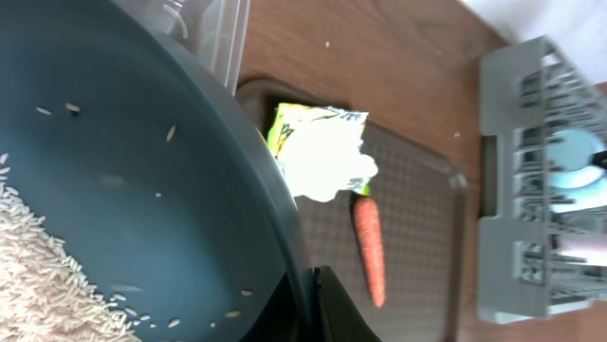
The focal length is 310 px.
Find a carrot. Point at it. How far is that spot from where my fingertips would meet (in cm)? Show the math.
Where the fingertips would meet: pixel (302, 280), depth ~ 9.5 cm
Carrot: pixel (367, 223), depth ~ 35.1 cm
Forward = object depth - fingertip depth = 35.1 - 9.5 = 25.6 cm
Right of the fingertips ~ 7.1 cm
Down from the fingertips ~ 2.5 cm
Distance = sqrt(forward**2 + right**2 + down**2) = sqrt(25.6**2 + 7.1**2 + 2.5**2) = 26.7 cm
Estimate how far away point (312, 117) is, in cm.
30.5
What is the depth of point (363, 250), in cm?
36.0
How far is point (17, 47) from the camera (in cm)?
11.7
